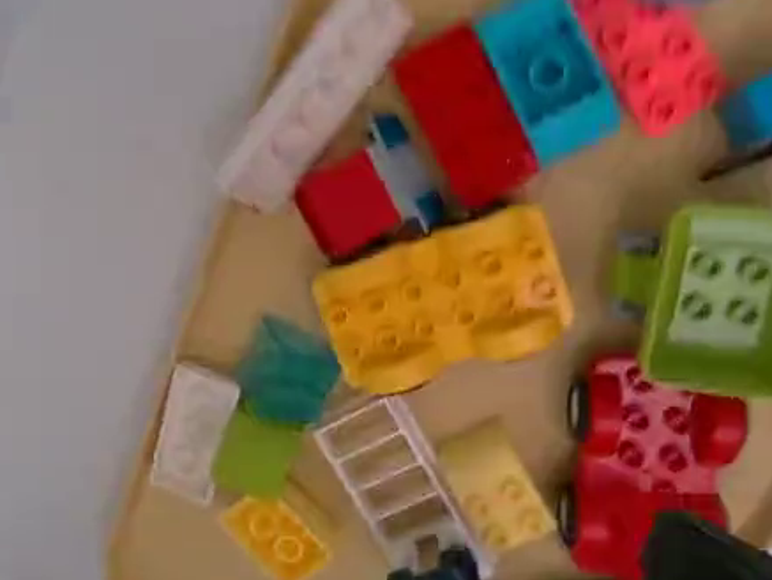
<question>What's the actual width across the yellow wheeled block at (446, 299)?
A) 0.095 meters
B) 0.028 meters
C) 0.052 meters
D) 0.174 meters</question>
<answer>C) 0.052 meters</answer>
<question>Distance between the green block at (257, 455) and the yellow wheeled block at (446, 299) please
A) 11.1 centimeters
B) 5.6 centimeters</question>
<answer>A) 11.1 centimeters</answer>
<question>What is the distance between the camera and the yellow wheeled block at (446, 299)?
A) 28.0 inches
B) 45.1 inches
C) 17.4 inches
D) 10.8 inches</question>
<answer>D) 10.8 inches</answer>
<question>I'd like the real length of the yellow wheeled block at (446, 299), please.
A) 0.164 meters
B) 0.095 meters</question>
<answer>B) 0.095 meters</answer>
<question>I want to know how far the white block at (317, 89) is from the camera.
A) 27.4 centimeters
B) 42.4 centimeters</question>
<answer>A) 27.4 centimeters</answer>
